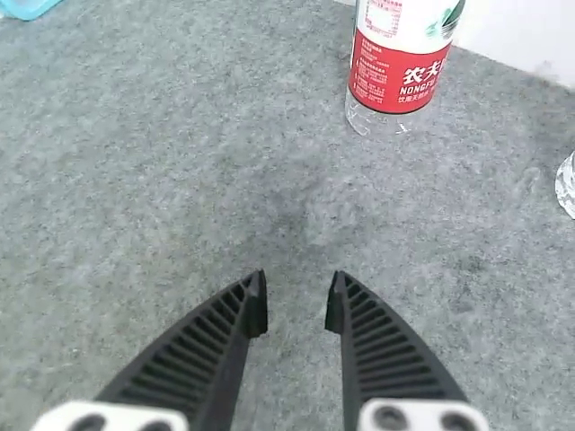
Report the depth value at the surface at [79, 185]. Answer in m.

~0.301m.

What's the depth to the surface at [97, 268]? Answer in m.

~0.270m.

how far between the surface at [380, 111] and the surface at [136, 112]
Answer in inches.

~7.8in.

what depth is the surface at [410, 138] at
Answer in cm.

~31.4cm.

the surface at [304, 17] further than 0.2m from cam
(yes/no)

Yes.

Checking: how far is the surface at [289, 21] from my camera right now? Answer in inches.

~15.0in.

